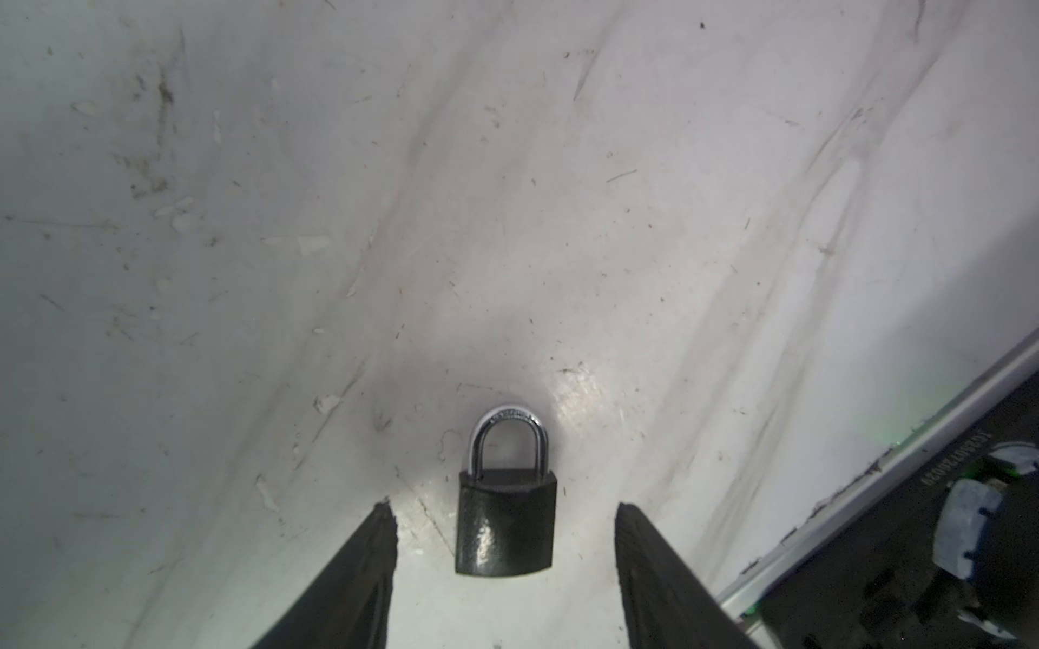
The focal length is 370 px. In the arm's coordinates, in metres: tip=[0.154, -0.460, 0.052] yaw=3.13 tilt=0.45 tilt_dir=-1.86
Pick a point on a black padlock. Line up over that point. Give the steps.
Black padlock: pixel (506, 528)
Where the gripper would land: (498, 490)
Offset right in the picture ≈ 0.003 m
Offset up in the picture ≈ -0.012 m
Picture right, in the arm's axes = (cos(yaw), sin(yaw)) = (cos(3.13), sin(3.13)) = (-1.000, 0.012)
Picture up, in the arm's axes = (-sin(yaw), cos(yaw)) = (-0.012, -1.000)
Move = offset right × picture right + offset up × picture up = 0.003 × (-1.000, 0.012) + (-0.012) × (-0.012, -1.000) = (-0.003, 0.012) m
New position = tip + move = (0.154, -0.460) + (-0.003, 0.012) = (0.151, -0.448) m
Length of the move = √((-0.003)² + 0.012²) = 0.012 m
Lined up already (within 0.02 m)? 0.012 < 0.02, so yes
